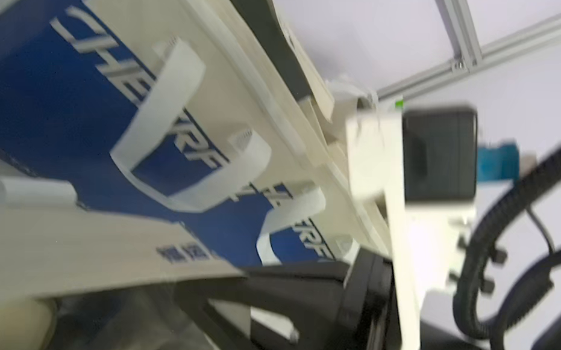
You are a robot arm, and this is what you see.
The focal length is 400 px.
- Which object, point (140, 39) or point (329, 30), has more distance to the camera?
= point (329, 30)
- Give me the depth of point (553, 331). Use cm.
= 13.8
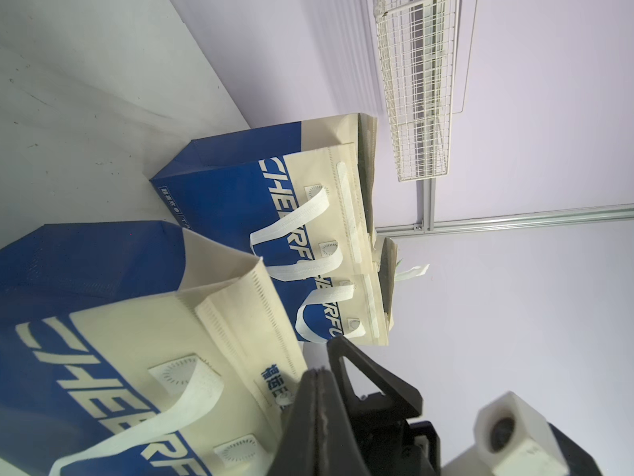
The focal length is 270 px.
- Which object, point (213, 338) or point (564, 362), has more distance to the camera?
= point (564, 362)
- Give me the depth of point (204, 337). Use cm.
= 11.8
